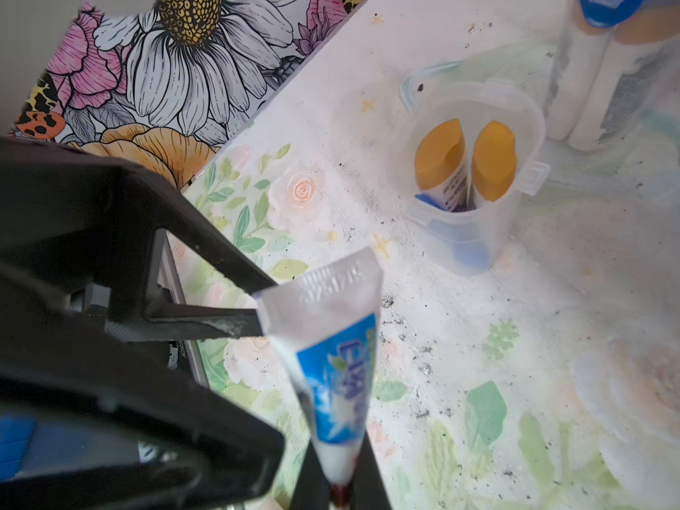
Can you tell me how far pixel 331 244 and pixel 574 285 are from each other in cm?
23.2

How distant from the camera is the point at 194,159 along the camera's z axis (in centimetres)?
53.9

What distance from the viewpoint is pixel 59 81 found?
383 mm

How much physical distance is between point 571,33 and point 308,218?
276mm

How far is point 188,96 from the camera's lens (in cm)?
46.6

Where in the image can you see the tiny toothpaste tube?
[341,379]

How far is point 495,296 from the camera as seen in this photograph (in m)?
0.258

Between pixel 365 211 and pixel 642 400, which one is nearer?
pixel 642 400

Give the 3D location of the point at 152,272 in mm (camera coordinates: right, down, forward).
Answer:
(-83, 7, 125)

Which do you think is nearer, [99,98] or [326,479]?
[326,479]

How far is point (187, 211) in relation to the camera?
0.118 metres

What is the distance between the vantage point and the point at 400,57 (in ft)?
1.252

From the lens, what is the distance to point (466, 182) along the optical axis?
0.697 feet

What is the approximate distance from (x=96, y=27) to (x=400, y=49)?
0.389 m

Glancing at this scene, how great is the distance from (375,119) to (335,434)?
36.7 centimetres

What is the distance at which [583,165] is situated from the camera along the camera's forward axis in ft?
0.853

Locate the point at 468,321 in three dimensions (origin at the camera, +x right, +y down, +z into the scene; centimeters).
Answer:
(11.7, 5.7, 26.1)

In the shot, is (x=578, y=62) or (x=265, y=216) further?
(x=265, y=216)
